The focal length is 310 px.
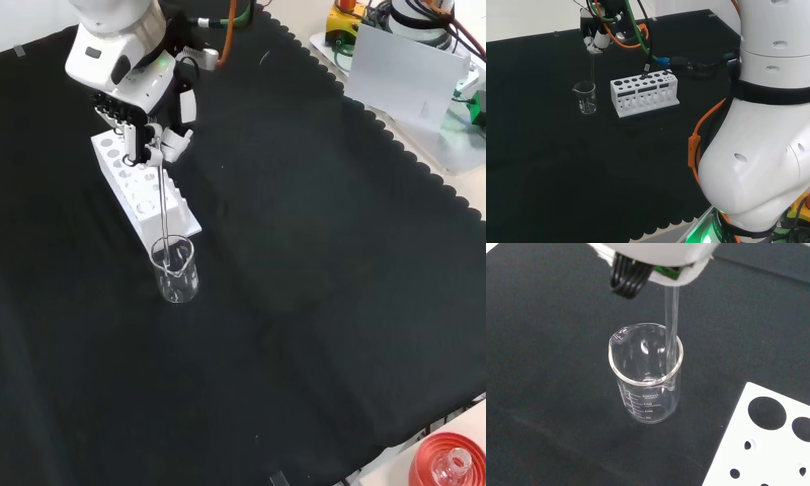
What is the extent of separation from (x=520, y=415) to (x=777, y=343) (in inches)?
12.75

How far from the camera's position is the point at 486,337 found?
0.424m

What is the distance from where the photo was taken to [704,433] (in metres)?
0.337

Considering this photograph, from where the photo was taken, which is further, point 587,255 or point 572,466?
point 587,255

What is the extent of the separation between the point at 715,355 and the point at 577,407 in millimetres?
181

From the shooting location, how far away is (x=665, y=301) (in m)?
0.441

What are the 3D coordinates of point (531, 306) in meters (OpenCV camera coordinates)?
(-0.172, -0.086, 0.453)

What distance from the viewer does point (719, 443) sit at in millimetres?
330

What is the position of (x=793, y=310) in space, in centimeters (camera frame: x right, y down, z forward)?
(19.5, -7.4, 42.4)

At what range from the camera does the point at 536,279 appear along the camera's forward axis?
1.584ft

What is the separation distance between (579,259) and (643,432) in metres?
0.315

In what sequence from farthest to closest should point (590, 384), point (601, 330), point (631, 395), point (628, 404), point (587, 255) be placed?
point (587, 255)
point (601, 330)
point (590, 384)
point (628, 404)
point (631, 395)

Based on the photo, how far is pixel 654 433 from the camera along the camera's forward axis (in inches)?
13.36

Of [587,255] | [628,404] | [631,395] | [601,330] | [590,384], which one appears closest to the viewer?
[631,395]

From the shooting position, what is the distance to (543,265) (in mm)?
501

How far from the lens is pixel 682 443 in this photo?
0.332 metres

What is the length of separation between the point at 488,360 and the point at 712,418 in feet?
0.960

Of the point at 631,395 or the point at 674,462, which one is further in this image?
the point at 674,462

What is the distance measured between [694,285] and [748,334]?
0.114m

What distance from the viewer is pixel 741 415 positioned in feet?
0.834

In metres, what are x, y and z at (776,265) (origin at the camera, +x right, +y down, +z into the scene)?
(0.192, -0.151, 0.473)

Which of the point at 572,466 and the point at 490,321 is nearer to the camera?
the point at 572,466

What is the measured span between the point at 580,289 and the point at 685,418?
25.7cm
